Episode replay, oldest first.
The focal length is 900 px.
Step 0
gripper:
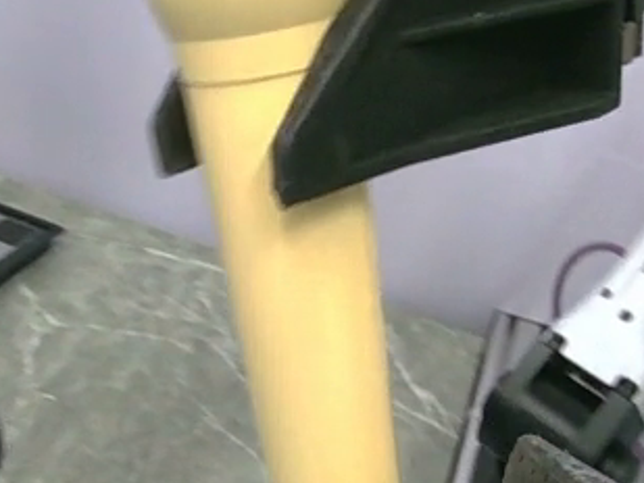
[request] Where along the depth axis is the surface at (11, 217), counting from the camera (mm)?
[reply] About 768 mm
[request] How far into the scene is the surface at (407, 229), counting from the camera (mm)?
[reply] About 819 mm
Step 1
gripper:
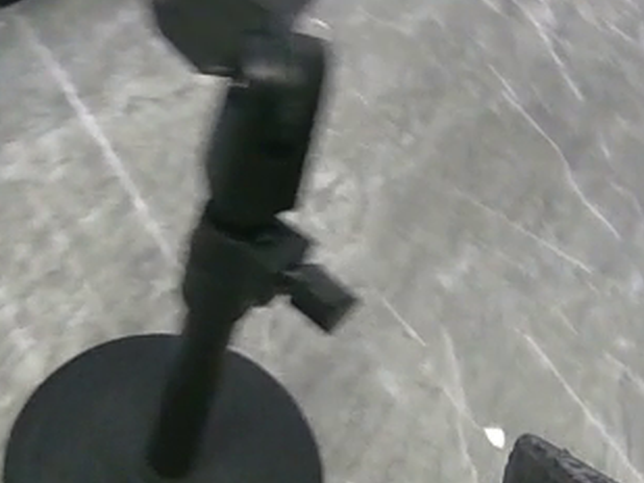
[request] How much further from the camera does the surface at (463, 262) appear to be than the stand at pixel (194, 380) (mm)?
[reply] About 174 mm
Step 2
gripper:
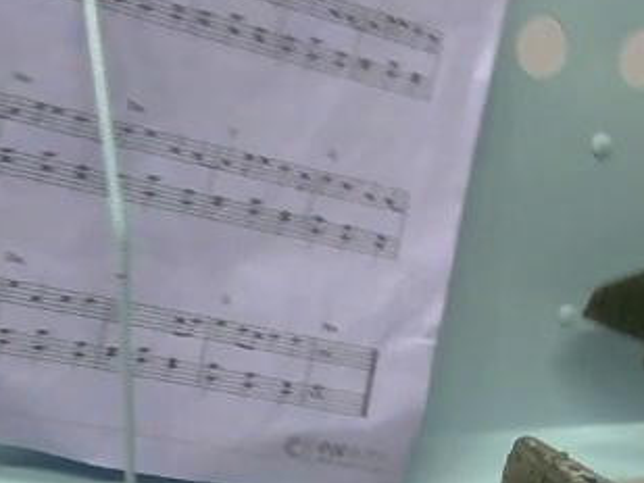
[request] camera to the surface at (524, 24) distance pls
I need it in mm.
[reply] About 313 mm
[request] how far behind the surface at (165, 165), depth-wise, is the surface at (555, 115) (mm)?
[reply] About 52 mm
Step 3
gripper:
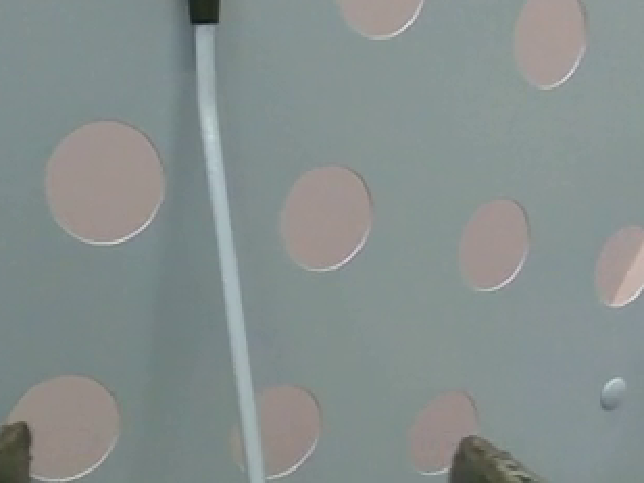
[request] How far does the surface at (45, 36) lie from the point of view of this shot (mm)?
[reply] About 135 mm
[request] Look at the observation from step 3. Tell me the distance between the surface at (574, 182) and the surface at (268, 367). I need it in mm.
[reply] About 81 mm
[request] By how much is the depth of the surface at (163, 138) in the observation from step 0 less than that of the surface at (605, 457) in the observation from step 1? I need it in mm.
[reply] 186 mm
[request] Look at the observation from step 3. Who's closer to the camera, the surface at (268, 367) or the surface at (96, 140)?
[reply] The surface at (96, 140)
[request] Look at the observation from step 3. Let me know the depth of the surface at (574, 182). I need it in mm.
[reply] About 201 mm
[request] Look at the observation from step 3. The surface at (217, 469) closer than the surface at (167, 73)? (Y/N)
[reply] N
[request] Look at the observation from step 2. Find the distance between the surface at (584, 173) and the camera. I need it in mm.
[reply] About 336 mm
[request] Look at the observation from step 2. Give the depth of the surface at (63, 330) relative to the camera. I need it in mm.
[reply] About 268 mm
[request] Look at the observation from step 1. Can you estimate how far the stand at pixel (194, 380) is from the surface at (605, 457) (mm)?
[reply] About 205 mm
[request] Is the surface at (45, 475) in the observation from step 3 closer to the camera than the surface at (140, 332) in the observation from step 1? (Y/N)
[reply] Y
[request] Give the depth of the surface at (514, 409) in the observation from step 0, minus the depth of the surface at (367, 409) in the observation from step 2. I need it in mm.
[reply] 214 mm
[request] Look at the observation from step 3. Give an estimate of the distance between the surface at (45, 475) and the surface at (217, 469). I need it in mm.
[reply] About 33 mm
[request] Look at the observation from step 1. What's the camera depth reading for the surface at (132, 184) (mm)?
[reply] About 411 mm
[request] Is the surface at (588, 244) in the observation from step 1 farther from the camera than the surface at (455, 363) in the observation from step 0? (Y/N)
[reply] N
